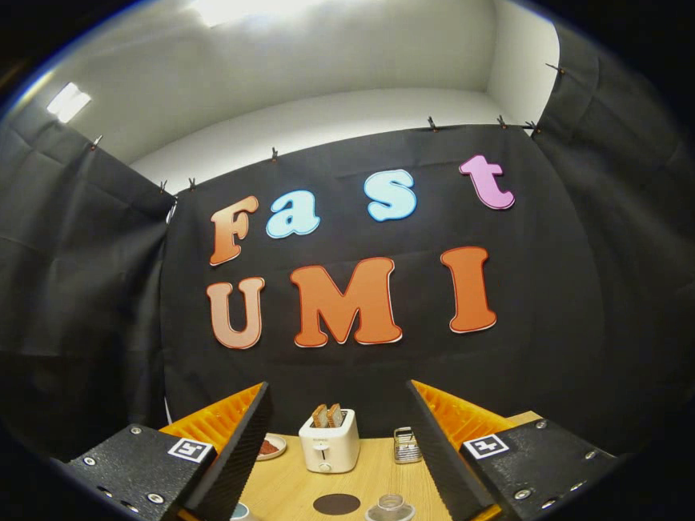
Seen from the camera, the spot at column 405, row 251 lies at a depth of 804 millimeters.
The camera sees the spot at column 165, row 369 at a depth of 910 millimeters.
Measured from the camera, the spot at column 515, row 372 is 586 millimeters away.
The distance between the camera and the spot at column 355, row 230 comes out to 887 millimeters.
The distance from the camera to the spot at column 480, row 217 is 787 millimeters.
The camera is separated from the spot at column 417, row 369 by 668 millimeters.
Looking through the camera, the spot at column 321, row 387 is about 722 millimeters away.
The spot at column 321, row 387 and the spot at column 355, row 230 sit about 599 millimeters from each other.
